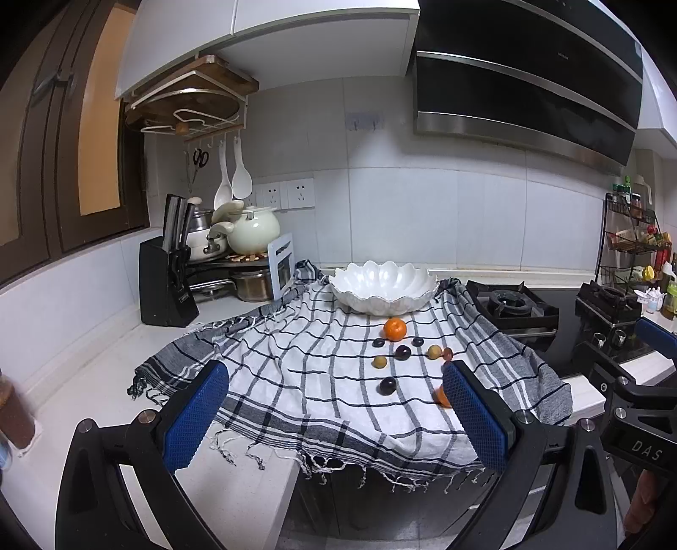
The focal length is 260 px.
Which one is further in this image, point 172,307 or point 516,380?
point 172,307

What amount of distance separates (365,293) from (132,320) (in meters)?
0.68

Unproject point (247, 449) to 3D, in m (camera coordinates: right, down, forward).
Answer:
(-0.112, 0.204, 0.270)

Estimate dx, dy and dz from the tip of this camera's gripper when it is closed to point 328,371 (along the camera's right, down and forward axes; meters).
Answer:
(-0.012, 0.107, 0.291)

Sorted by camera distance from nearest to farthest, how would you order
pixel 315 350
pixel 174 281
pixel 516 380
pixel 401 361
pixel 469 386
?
pixel 469 386 < pixel 516 380 < pixel 401 361 < pixel 315 350 < pixel 174 281

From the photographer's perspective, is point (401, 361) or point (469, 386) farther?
point (401, 361)

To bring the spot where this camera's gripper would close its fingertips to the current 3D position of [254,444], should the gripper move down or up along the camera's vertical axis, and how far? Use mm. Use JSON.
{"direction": "down", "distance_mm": 166}

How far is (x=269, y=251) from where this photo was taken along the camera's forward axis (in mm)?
621

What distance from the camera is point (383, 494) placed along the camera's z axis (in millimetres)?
329

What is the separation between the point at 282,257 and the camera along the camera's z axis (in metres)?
0.69

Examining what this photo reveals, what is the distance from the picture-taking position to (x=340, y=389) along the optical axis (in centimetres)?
37.7

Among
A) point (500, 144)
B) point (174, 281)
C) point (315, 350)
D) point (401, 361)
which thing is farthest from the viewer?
point (500, 144)

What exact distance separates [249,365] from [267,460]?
208 mm

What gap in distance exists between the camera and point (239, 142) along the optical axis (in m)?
0.62

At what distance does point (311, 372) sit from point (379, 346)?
0.472 ft

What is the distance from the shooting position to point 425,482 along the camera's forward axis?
0.31m

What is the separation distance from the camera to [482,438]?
0.229ft

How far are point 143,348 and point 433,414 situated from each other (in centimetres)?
61.2

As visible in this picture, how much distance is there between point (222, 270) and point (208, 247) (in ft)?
0.27

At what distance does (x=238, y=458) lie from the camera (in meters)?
0.25

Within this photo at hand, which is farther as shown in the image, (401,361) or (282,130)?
(282,130)

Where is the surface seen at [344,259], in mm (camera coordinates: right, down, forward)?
(29, -88, 817)

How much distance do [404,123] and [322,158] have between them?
0.882ft

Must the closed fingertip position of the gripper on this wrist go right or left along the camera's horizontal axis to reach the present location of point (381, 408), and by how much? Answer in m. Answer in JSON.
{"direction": "right", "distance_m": 0.065}

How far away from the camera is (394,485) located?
12.08 inches

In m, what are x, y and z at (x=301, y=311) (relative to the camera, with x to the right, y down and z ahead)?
(-0.083, 0.057, 0.621)

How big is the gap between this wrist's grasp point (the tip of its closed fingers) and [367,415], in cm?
24.4
